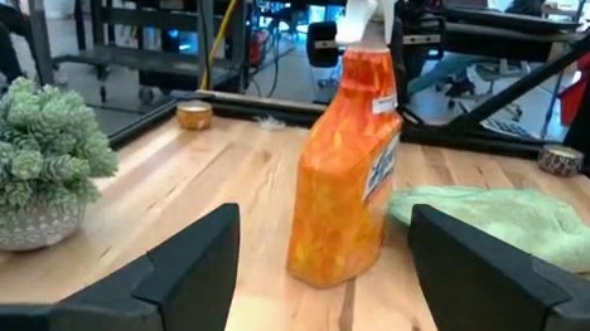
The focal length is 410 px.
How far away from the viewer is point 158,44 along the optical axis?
384.2cm

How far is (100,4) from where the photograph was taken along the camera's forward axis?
345.9cm

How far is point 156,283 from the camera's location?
0.063 m

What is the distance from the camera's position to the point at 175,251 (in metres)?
0.076

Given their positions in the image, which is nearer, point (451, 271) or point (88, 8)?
point (451, 271)

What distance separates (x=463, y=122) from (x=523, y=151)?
126 mm

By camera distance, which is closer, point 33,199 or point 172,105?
point 33,199

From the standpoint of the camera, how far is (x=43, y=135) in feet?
1.177

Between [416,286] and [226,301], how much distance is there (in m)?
0.348

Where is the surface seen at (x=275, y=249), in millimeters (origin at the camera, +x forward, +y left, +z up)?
(439, 21, -90)

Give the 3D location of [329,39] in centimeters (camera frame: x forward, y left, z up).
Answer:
(58.4, -5.0, 18.2)

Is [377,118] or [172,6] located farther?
[172,6]

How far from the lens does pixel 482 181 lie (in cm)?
65.7

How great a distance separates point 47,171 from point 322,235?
0.245 metres

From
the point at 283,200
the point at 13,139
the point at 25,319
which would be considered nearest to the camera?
the point at 25,319

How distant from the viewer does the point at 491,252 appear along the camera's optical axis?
0.077 m

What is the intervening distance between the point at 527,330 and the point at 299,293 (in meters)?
0.332

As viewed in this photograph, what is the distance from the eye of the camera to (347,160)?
0.344 meters

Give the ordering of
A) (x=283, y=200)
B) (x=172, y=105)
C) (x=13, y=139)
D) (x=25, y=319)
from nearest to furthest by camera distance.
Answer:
(x=25, y=319) < (x=13, y=139) < (x=283, y=200) < (x=172, y=105)

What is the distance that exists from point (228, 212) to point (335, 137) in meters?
0.258

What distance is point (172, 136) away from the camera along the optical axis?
2.365ft

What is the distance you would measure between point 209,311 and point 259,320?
0.943 feet

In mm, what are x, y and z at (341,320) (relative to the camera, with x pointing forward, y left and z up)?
(353, -39, -133)
